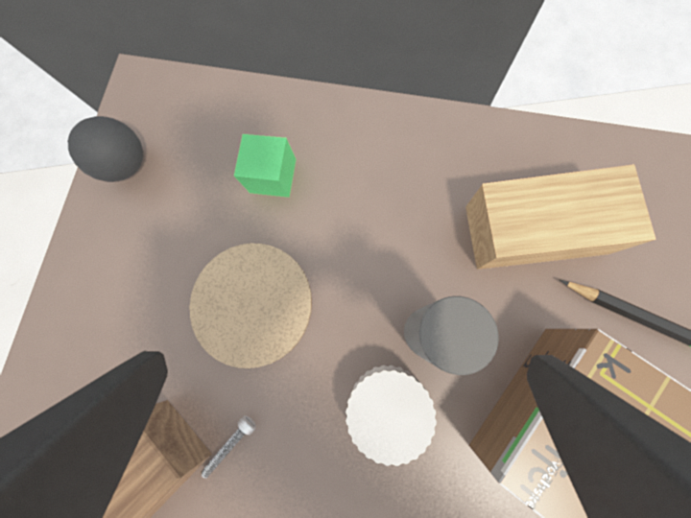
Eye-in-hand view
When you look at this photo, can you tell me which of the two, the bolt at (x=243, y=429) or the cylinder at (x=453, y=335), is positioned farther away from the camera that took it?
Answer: bolt
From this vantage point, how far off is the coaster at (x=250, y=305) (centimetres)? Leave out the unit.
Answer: 25.3
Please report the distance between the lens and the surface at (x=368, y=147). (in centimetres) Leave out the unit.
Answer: 27.3
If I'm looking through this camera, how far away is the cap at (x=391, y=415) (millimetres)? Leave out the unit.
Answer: 206
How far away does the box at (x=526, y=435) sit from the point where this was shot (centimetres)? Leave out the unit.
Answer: 17.7
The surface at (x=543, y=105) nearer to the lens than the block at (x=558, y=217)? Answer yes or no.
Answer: No
